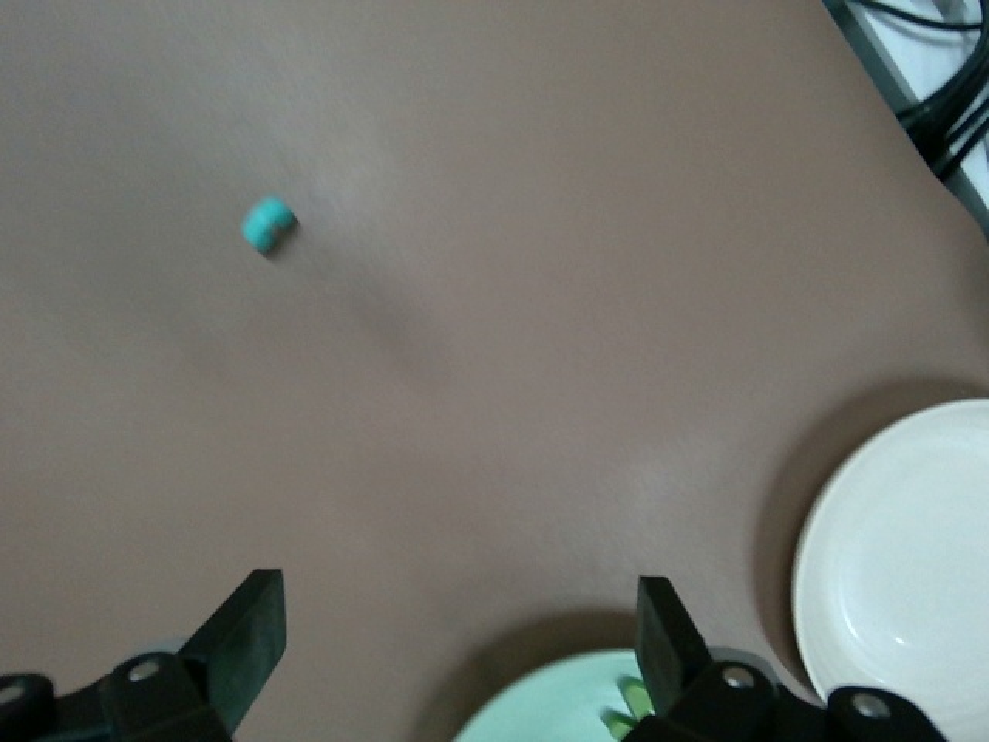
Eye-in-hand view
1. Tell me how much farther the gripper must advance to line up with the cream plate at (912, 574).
15.7 centimeters.
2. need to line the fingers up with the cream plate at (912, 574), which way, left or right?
Right.
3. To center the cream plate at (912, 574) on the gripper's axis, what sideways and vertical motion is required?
Right 23.6 centimeters, then down 5.9 centimeters.
